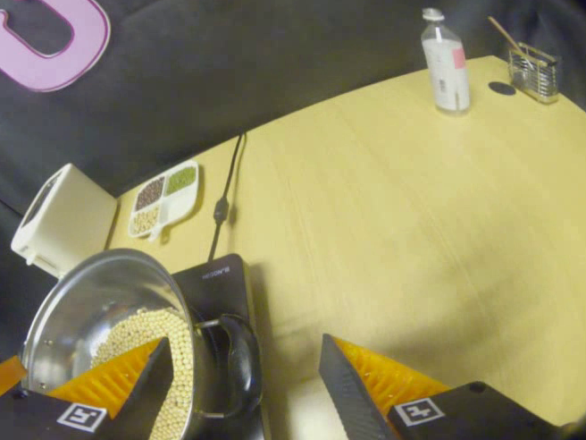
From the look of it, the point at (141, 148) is 49 centimetres from the camera.
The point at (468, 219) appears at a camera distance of 28 centimetres.
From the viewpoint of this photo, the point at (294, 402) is 22 centimetres away.
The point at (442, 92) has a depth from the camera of 35 centimetres.
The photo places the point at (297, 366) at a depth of 25 centimetres.
